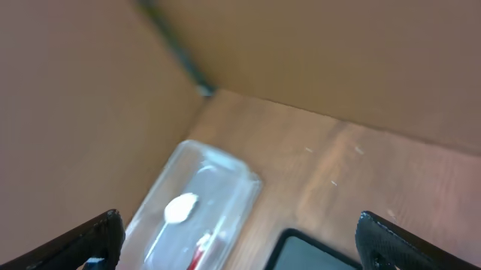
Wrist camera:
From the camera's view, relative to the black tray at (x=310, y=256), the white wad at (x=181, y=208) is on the left.
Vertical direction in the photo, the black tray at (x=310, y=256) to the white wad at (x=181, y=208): up.
